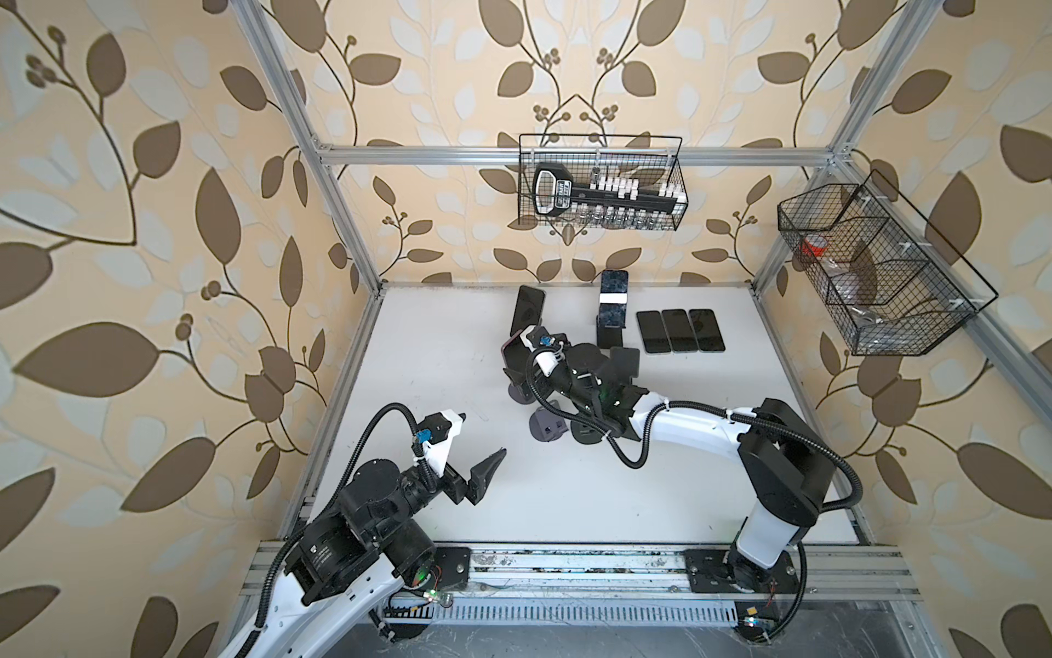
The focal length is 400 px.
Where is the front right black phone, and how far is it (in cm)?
(653, 327), 112.9 cm
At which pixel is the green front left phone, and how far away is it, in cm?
(680, 335), 110.5 cm
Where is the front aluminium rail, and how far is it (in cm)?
(509, 586), 73.8 cm
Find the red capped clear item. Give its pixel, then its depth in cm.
(815, 245), 89.2 cm
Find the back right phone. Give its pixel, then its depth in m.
(615, 283), 1.030 m
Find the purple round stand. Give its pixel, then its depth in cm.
(516, 392), 99.5 cm
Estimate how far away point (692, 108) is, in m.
0.868
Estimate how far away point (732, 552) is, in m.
0.656
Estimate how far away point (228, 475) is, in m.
0.703
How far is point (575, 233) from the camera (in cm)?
112.9
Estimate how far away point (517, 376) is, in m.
0.738
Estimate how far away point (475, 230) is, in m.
1.119
